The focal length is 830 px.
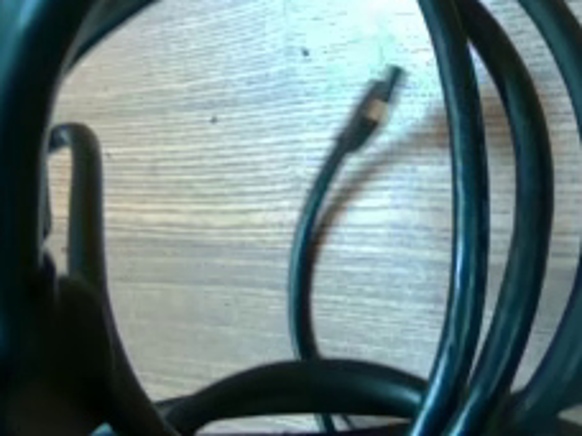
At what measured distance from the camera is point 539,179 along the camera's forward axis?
137 millimetres

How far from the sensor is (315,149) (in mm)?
282

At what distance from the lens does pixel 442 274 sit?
0.838 ft

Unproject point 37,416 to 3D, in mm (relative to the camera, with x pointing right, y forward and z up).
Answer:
(-28, 91, -22)

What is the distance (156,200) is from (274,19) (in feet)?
0.311

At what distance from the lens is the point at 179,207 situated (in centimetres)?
33.1

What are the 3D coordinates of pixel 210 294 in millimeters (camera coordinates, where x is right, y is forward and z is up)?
(-31, 325, -30)

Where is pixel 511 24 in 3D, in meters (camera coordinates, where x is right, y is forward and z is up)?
(0.062, 0.229, 0.054)

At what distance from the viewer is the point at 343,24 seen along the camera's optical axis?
0.268 m

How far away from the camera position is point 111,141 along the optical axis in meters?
0.354

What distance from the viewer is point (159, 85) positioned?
330mm

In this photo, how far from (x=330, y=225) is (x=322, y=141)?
0.029m

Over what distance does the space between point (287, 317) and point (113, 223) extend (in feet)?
0.337

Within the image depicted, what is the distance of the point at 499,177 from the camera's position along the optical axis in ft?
0.781

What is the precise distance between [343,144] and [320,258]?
41mm

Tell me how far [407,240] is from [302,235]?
0.137ft

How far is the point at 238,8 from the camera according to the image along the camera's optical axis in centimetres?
29.7
